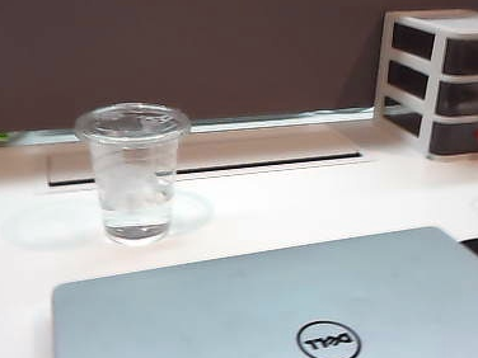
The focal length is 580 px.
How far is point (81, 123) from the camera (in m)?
0.48
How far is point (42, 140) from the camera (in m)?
0.73
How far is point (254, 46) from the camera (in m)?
0.74
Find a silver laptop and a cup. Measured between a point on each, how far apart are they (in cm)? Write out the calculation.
Silver laptop: at (378, 348), depth ≈ 35.5 cm
Cup: at (131, 139), depth ≈ 45.7 cm
Gap across the image ≈ 21.8 cm
Depth gap = 45.7 - 35.5 = 10.2 cm
Distance = √(gap across the image² + depth gap²) = √(21.8² + 10.2²) = 24.1 cm
